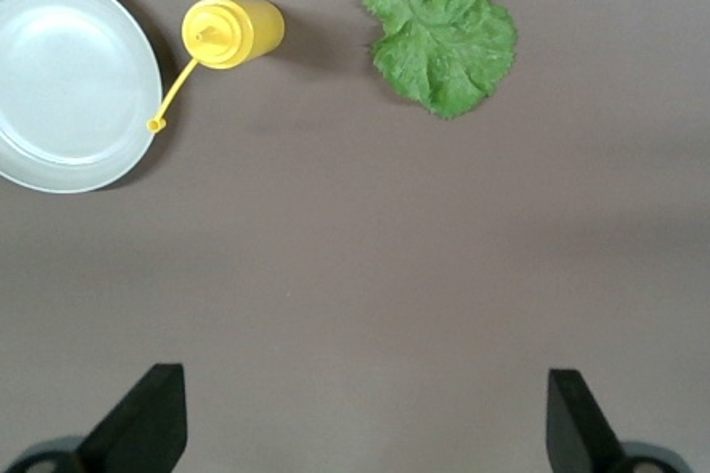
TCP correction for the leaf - 44 mm to the right, 109 mm up.
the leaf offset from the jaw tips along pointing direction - 393 mm.
